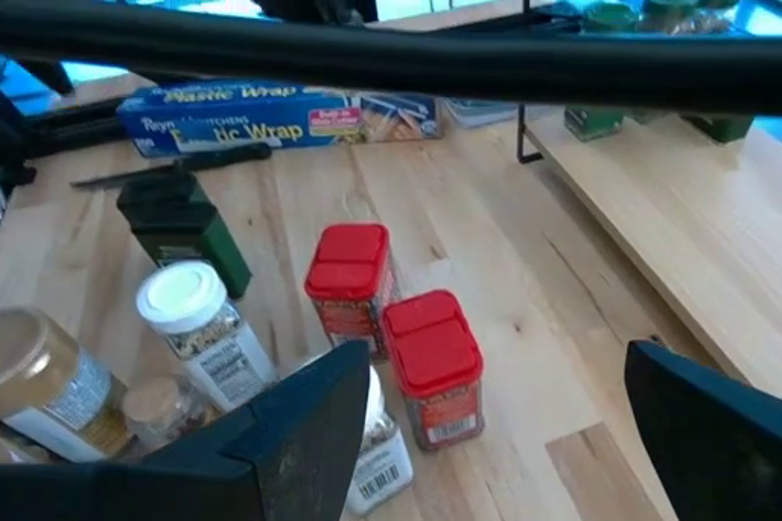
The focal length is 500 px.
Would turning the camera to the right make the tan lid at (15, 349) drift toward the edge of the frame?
Yes.

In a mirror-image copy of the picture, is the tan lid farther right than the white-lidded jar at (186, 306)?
Yes.

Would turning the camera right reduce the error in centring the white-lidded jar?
No.

